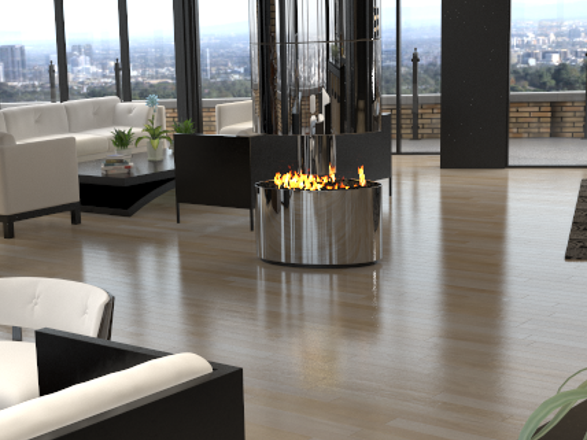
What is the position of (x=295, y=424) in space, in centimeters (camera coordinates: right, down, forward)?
(1, 86, 508)

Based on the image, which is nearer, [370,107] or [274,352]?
[274,352]

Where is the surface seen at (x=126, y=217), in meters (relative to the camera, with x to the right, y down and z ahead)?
(-1.45, -0.03, 10.50)

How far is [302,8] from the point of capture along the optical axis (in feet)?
25.9

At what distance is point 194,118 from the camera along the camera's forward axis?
14852 mm

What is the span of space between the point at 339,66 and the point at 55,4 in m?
6.05

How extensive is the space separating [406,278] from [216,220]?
2801 mm

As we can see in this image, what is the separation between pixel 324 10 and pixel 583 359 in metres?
3.00

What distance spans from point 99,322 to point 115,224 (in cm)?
581

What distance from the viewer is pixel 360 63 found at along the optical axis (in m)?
7.94

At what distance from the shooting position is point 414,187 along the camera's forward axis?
38.6ft

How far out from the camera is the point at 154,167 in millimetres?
11019

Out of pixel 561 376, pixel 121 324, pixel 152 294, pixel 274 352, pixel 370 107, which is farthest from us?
pixel 370 107

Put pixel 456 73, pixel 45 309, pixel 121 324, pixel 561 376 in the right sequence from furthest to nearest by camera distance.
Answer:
1. pixel 456 73
2. pixel 121 324
3. pixel 561 376
4. pixel 45 309

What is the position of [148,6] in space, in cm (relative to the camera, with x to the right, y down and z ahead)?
(-170, -250, 1423)

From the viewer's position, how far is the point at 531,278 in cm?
773

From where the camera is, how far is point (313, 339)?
6409 millimetres

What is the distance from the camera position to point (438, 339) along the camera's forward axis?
6368 millimetres

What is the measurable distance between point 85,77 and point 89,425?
36.1ft

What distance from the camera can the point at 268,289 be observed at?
24.9ft

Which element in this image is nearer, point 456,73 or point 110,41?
point 456,73

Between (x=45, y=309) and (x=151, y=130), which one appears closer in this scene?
(x=45, y=309)

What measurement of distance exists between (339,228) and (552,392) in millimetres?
2841
